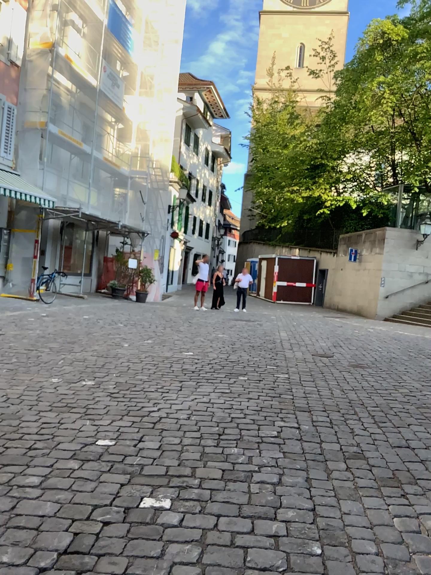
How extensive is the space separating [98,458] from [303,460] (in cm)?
129

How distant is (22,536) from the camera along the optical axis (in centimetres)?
206

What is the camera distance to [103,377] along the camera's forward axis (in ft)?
15.7

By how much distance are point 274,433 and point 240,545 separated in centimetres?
153

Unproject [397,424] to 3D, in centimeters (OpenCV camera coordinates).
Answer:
(152, 119, 401)

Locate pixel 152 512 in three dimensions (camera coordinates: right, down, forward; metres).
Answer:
(-0.30, 1.12, 2.33)

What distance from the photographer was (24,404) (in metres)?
3.85

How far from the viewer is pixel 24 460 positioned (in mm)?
2826

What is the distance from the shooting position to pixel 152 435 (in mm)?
3363

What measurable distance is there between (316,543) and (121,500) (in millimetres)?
964

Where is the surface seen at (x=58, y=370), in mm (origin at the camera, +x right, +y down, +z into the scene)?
(-1592, 910, 4902)

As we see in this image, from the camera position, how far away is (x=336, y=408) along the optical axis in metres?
4.34

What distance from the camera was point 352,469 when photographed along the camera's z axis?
303 cm

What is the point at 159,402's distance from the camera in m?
4.16

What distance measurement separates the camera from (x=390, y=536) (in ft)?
7.45
